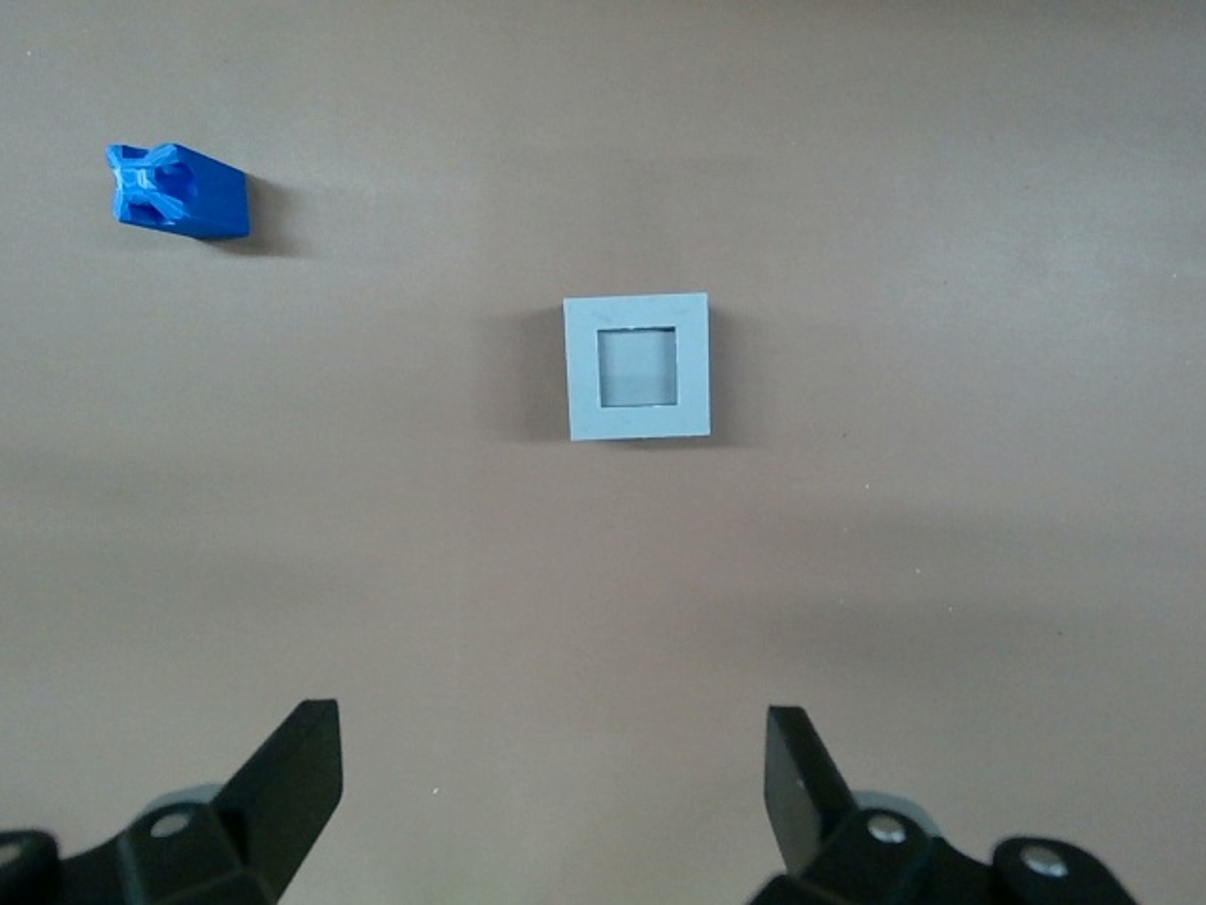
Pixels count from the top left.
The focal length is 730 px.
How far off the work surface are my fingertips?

Approx. 396 millimeters

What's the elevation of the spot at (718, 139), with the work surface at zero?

Approx. 0 millimeters

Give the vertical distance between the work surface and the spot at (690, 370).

Approx. 76 millimeters

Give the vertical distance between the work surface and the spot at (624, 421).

Approx. 78 millimeters

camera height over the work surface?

Approx. 540 millimeters

